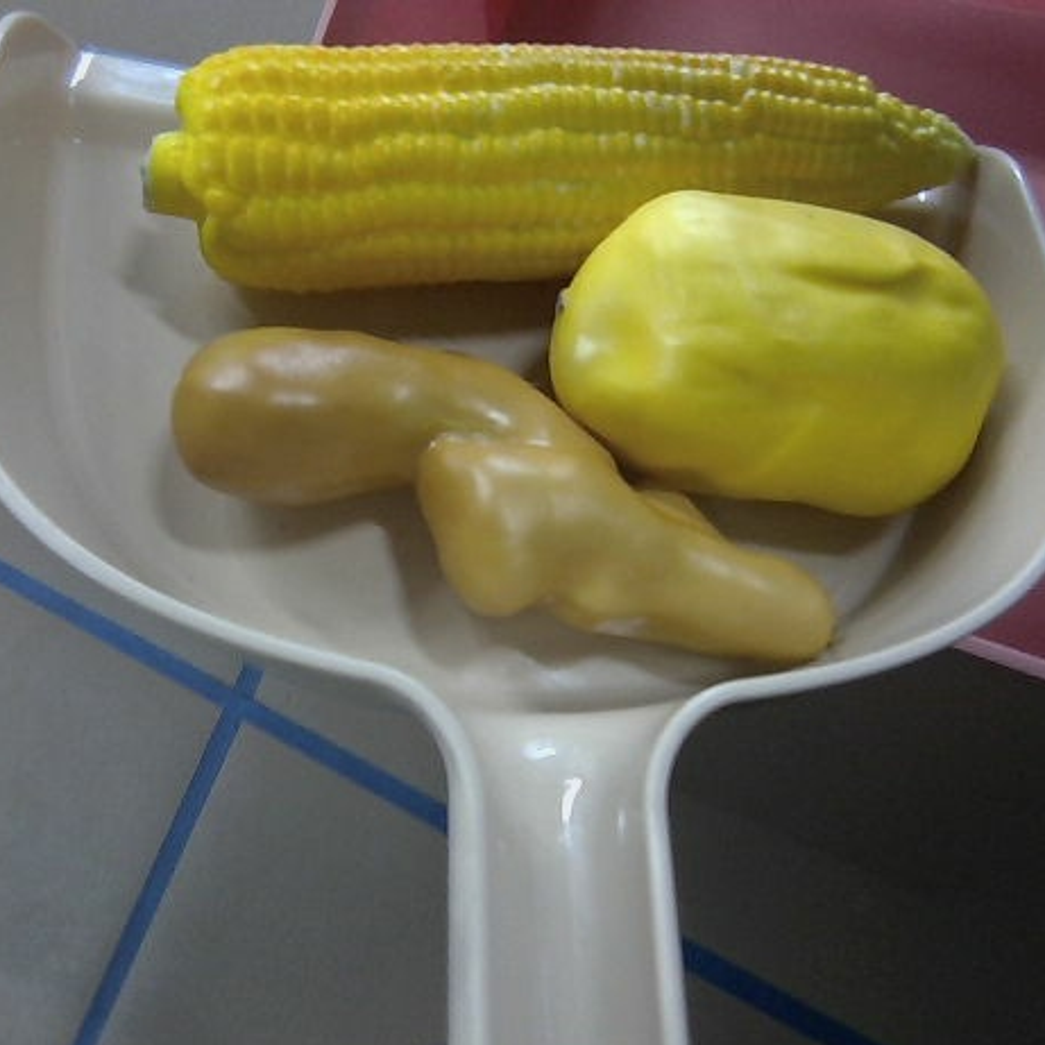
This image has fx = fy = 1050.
Query: Length of the corn cob? Give it in inches.
Result: ~7.0 inches
Query: Looking at the corn cob, how wide is it? Give it in inches.
Result: ~1.8 inches
Query: Tell me which of the dustpan handle and the corn cob sits nearer to the lens.
Result: the dustpan handle
Query: Between the dustpan handle at (563,905) and the corn cob at (554,157), what's the distance? Give it in inches.
Result: ~5.8 inches
